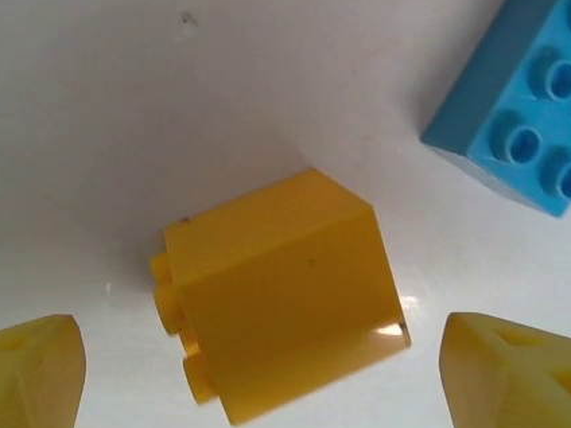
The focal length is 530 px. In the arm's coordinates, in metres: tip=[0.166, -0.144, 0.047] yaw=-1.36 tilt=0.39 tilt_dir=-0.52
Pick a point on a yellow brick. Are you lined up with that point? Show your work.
Yellow brick: pixel (279, 294)
Spot straight below the gripper: (260, 340)
Error right in the image ≈ 0.004 m
Error up in the image ≈ 0.007 m
Image right, in the arm's axes = (cos(yaw), sin(yaw)) = (cos(-1.36), sin(-1.36)) = (0.209, -0.978)
Image up, in the arm's axes = (-sin(yaw), cos(yaw)) = (0.978, 0.209)
Move = error right * image right + error up * image up = 0.004 * (0.209, -0.978) + 0.007 * (0.978, 0.209) = (0.008, -0.002) m
New position = tip + move = (0.166, -0.144) + (0.008, -0.002) = (0.174, -0.146) m
Length of the move = sqrt(0.008^2 + (-0.002)^2) = 0.008 m
Lined up (within 0.02 m)? 0.008 < 0.02, so yes
